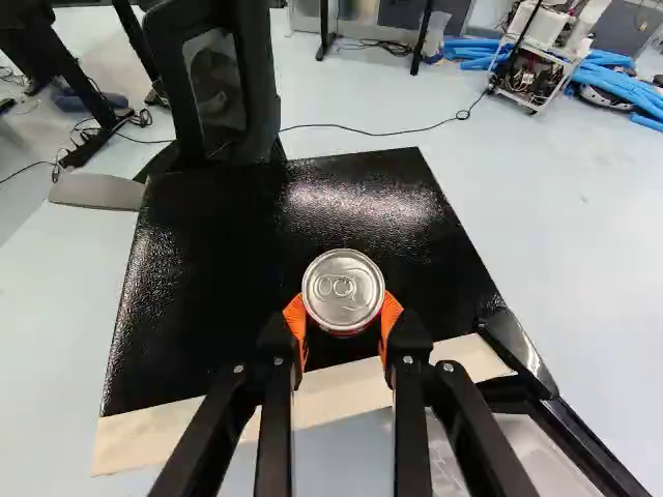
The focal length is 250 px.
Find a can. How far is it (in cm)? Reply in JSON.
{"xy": [342, 282], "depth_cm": 17.4}
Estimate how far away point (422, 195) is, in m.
0.41
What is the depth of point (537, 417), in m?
0.28
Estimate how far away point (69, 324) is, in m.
1.02
